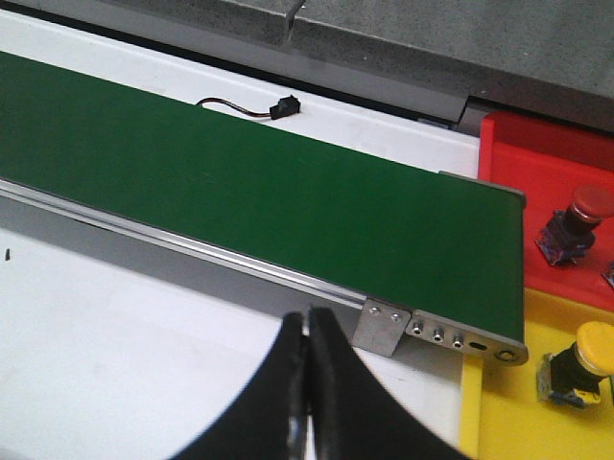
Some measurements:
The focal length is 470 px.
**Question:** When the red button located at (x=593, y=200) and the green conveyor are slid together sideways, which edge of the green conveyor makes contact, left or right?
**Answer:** right

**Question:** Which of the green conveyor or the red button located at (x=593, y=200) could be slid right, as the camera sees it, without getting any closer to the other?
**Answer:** the red button

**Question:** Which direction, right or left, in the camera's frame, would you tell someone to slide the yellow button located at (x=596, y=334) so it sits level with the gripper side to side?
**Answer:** left

